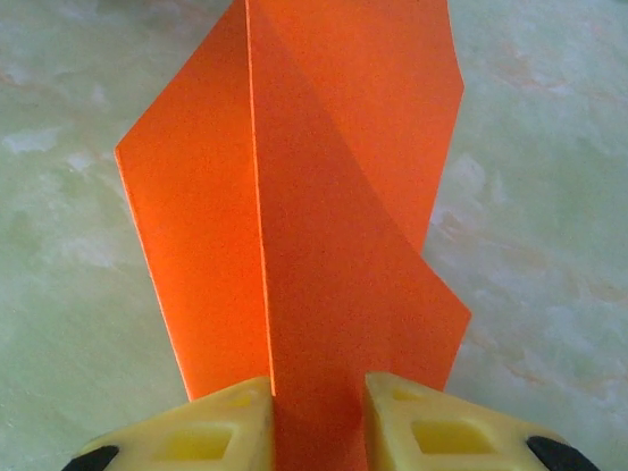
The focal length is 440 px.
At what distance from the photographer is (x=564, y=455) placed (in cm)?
6.1

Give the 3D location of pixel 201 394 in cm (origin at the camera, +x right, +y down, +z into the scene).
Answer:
(-2.8, 4.0, 11.2)

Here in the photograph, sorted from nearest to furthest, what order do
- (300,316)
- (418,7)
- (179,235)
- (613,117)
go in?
1. (300,316)
2. (179,235)
3. (418,7)
4. (613,117)

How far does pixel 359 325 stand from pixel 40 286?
0.08 meters

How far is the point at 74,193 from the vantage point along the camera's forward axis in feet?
0.40

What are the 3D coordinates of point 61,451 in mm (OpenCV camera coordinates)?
(-57, 49, 100)

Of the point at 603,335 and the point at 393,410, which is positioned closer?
the point at 393,410

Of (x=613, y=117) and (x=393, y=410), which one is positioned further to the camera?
(x=613, y=117)

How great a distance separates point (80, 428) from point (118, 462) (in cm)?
5.1

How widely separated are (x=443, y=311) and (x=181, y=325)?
0.08m

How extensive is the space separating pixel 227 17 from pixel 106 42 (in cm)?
4.4

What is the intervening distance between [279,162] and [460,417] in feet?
0.23

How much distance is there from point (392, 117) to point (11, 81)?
0.12m

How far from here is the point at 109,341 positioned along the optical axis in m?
0.11

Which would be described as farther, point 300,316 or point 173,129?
point 173,129

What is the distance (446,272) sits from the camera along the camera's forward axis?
0.15 meters

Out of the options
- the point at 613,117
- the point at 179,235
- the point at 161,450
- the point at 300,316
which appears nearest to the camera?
the point at 161,450

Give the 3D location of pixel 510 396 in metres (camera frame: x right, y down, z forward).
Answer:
(0.060, 0.049, 0.135)

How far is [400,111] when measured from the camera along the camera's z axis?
150 millimetres

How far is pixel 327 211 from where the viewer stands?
4.50 inches

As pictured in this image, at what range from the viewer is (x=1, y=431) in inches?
3.89

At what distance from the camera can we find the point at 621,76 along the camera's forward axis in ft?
0.72

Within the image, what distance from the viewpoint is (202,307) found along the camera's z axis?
0.12m
